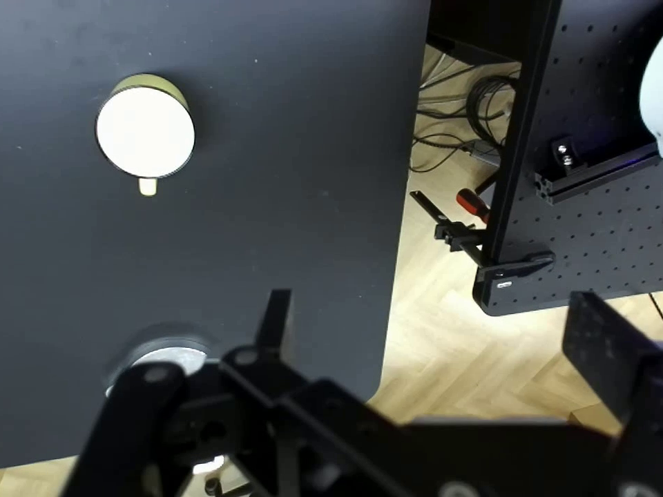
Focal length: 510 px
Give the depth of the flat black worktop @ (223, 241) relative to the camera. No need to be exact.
approximately 0.69 metres
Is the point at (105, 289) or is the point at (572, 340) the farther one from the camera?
the point at (105, 289)
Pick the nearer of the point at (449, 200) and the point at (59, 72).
the point at (59, 72)
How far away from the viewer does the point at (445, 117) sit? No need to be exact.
approximately 1.60 metres
